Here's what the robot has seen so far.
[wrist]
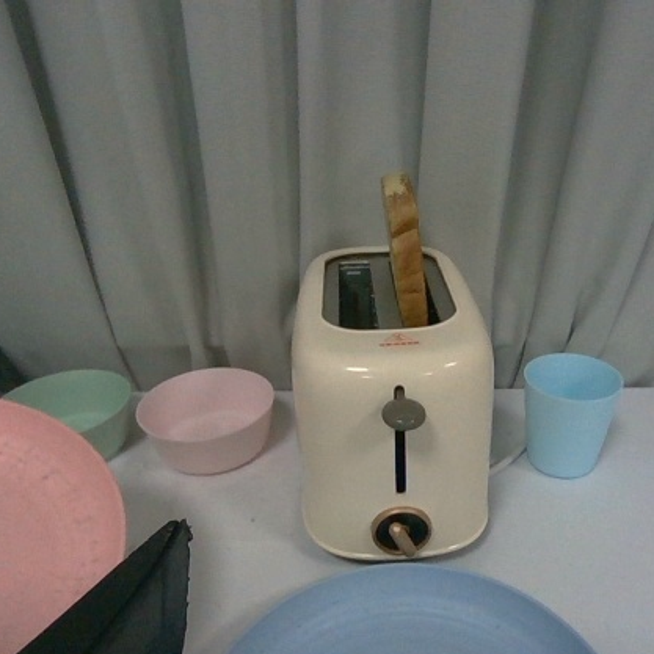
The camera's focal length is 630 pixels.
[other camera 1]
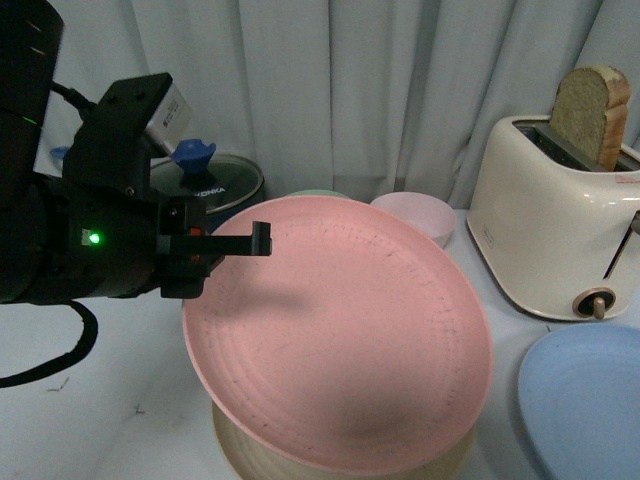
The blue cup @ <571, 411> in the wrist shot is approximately 64 millimeters in width.
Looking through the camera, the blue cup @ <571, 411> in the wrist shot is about 452 millimeters away.
